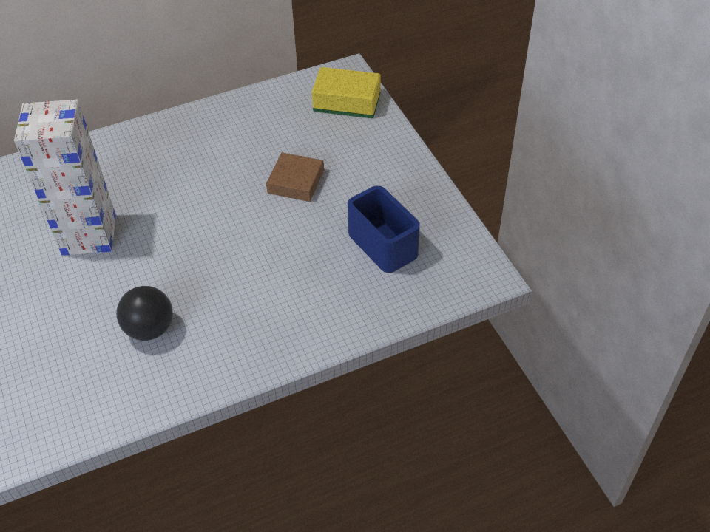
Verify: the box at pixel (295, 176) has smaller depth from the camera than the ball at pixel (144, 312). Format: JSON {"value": false}
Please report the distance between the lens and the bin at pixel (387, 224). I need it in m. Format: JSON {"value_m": 1.216}
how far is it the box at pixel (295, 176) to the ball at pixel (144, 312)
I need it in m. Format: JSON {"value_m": 0.311}
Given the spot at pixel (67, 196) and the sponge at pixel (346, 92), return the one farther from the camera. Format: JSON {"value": "sponge at pixel (346, 92)"}
